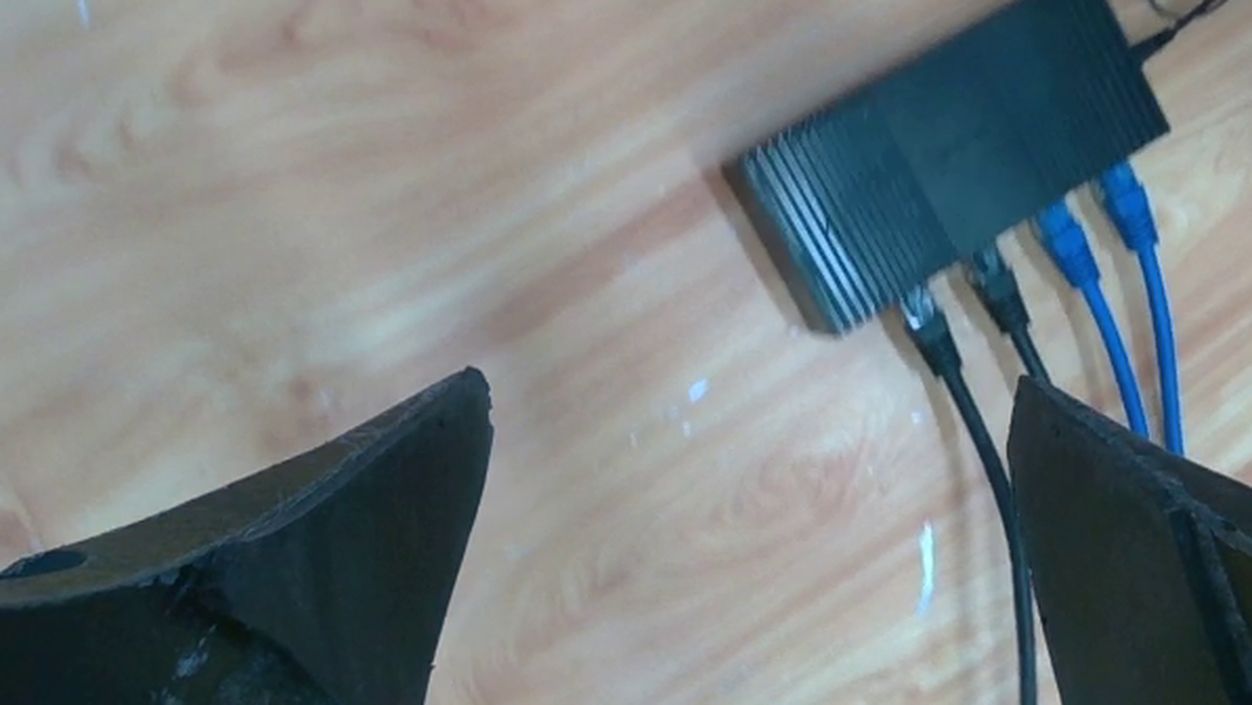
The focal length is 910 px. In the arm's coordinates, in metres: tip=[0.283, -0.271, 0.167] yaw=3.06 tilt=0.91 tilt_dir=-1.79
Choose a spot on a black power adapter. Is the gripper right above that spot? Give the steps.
Black power adapter: at (925, 164)
Where the gripper would land: (661, 342)
Offset right in the image ~ 0.081 m
Offset up in the image ~ 0.059 m
Image right, in the arm's axes = (cos(yaw), sin(yaw)) = (cos(3.06), sin(3.06)) = (-0.997, 0.082)
Image up, in the arm's axes = (-sin(yaw), cos(yaw)) = (-0.082, -0.997)
Move = offset right * image right + offset up * image up = 0.081 * (-0.997, 0.082) + 0.059 * (-0.082, -0.997) = (-0.086, -0.052) m
New position = tip + move = (0.283, -0.271) + (-0.086, -0.052) = (0.197, -0.323) m
Distance to move = sqrt((-0.086)**2 + (-0.052)**2) = 0.100 m
Lined up (within 0.02 m)? 0.100 >= 0.02, so no
